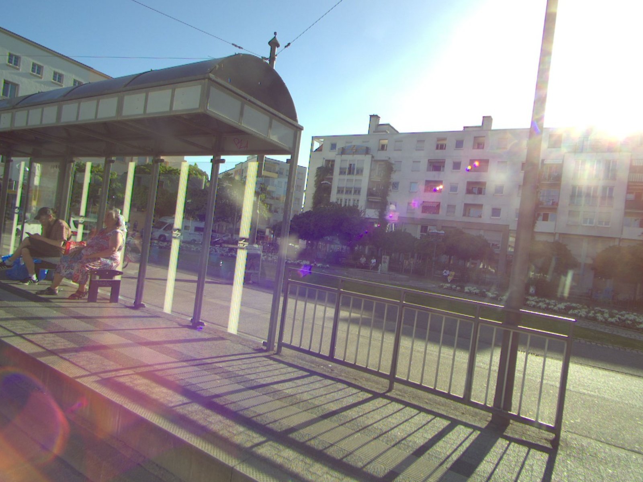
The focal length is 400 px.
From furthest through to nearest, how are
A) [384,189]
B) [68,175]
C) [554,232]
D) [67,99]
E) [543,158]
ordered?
[384,189]
[554,232]
[68,175]
[67,99]
[543,158]

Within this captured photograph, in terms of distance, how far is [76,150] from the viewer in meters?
6.74

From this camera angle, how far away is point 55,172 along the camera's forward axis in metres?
7.61

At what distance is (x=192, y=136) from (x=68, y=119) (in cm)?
144

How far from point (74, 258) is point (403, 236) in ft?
145

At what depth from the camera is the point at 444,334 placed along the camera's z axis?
8877 mm

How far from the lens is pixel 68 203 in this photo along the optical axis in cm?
752

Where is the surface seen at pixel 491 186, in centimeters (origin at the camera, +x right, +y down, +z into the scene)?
(2144, -659, 4930)

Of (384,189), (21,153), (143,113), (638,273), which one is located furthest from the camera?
(384,189)

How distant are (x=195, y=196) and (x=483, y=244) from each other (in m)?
33.2

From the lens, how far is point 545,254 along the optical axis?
27988 mm

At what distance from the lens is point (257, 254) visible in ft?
43.6

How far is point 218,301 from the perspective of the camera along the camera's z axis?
8432 mm

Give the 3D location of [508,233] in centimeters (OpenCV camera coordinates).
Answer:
(2297, -81, 4782)

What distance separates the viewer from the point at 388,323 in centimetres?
929

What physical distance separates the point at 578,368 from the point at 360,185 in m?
52.7

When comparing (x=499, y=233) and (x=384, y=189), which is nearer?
(x=499, y=233)

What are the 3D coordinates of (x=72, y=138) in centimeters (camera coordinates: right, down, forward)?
(-447, -178, 738)

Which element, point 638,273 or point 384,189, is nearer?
point 638,273

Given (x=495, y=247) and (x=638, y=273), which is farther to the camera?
(x=495, y=247)

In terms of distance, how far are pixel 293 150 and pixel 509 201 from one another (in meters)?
49.5

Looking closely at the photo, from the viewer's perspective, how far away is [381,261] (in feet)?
138

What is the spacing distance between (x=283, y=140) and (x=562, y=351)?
7.68 metres
